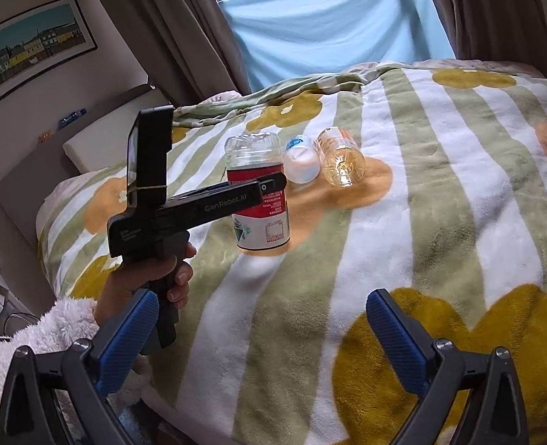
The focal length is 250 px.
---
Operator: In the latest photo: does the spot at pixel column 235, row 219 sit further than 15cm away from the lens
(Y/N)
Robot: Y
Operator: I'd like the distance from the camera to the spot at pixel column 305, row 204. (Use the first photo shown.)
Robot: 33.5cm
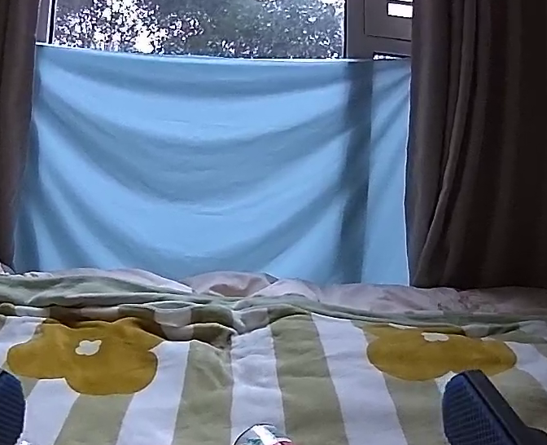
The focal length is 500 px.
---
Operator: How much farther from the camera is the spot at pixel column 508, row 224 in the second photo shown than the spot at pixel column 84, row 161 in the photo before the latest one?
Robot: 38.7cm
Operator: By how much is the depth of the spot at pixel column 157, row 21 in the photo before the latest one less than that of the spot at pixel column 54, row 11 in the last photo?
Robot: 37.8cm
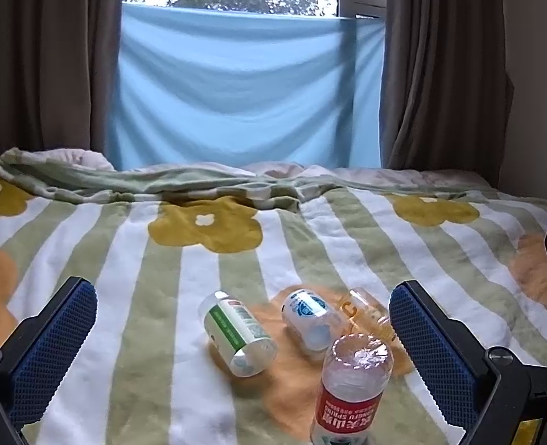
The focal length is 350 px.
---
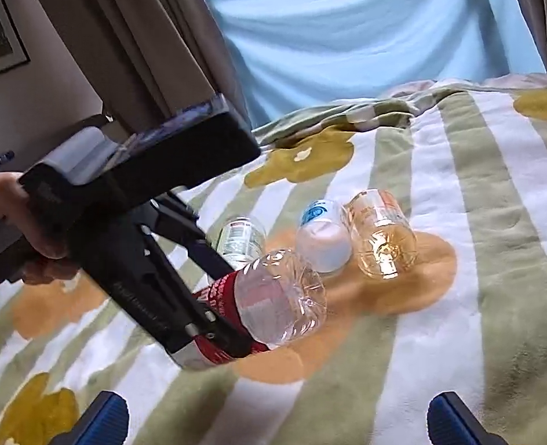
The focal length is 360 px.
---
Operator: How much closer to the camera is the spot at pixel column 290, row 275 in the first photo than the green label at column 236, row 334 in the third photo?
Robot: 14.4cm
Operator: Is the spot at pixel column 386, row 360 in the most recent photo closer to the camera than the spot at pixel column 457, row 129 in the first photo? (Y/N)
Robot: Y
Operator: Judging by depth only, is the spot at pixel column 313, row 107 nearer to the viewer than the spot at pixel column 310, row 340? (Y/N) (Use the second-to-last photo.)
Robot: N
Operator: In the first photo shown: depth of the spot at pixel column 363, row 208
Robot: 27.9cm
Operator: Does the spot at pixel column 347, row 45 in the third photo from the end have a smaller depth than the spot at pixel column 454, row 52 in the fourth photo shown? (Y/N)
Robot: N
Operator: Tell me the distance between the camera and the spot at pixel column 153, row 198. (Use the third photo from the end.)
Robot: 133.1cm
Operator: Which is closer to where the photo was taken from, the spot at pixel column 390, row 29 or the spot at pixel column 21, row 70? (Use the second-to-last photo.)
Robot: The spot at pixel column 21, row 70
